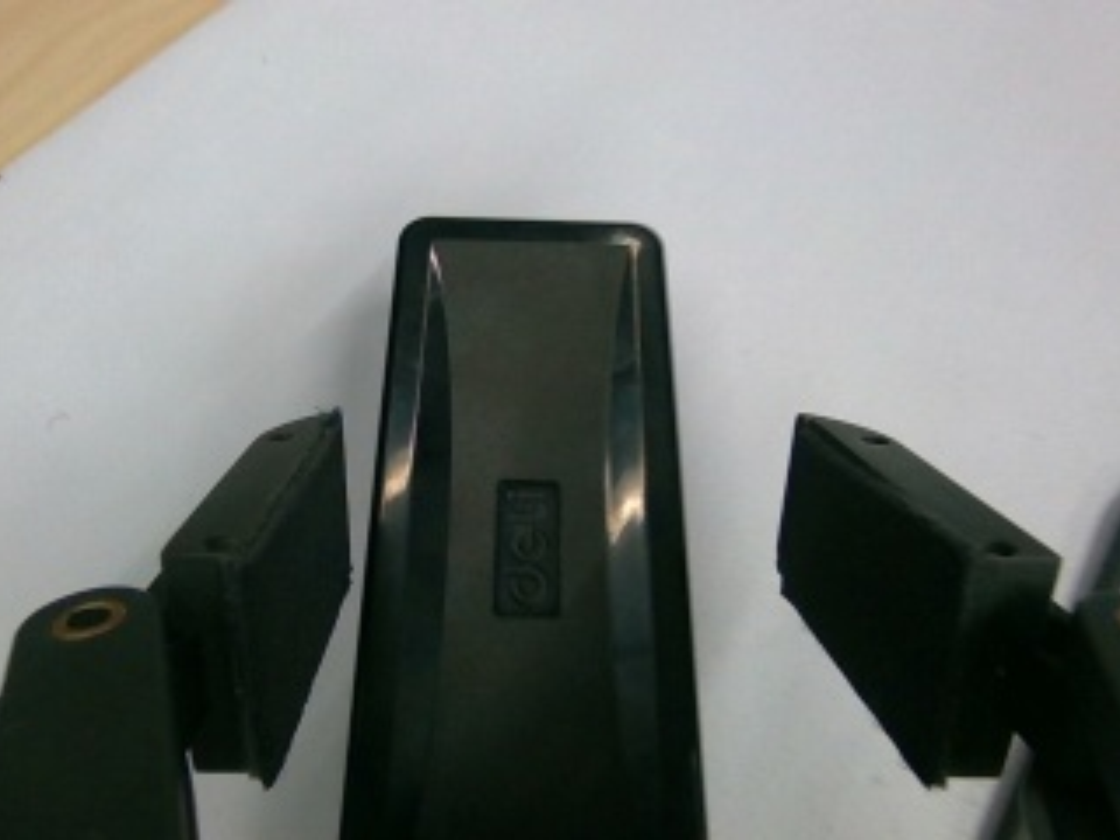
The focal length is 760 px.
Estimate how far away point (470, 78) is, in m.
0.199
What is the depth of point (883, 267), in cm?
17.7
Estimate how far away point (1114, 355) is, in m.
0.169
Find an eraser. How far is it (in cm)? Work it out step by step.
Position in the image: (530, 526)
Edges: (372, 530), (680, 530)
Apparent size = 680 - 372 = 308 px
Real size ≈ 4.9 cm
Distance from the camera = focal length · real size / apparent size = 760 · 4.9 / 308 = 12.1 cm
